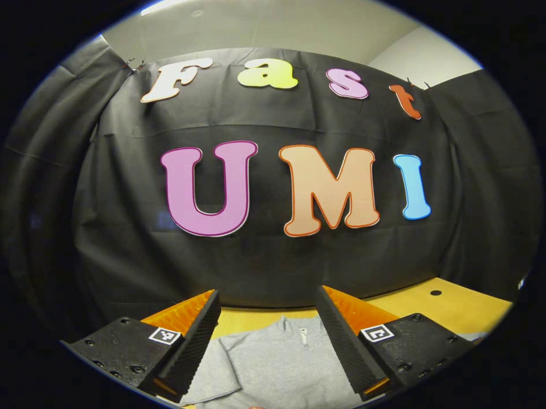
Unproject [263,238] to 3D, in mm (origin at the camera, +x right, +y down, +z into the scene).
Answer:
(-28, 112, 533)

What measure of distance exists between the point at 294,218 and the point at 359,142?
1.229ft

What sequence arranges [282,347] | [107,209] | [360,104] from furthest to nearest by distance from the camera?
1. [360,104]
2. [107,209]
3. [282,347]

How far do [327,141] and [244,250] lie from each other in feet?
1.544

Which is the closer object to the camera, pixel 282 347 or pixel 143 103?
pixel 282 347

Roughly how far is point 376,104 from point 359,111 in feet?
0.423

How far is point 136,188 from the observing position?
0.501m

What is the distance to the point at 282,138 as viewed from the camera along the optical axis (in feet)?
1.797

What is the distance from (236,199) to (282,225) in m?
0.155

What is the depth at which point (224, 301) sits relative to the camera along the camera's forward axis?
0.546m

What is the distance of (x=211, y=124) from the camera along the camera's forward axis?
1.758ft

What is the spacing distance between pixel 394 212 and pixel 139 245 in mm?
877

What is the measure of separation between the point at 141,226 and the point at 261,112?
0.591 metres

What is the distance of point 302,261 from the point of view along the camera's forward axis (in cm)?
55.1

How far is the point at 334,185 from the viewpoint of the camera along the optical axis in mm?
532

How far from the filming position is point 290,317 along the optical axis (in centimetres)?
50.1

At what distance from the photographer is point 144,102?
0.512 metres

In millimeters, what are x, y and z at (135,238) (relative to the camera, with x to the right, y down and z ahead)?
(-468, 131, 499)

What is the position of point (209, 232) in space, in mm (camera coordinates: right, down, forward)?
(-186, 96, 522)

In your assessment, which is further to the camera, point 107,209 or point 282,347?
point 107,209

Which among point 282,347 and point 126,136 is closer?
point 282,347

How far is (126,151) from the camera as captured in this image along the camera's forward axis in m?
0.489

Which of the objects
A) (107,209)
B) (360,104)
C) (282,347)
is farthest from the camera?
(360,104)
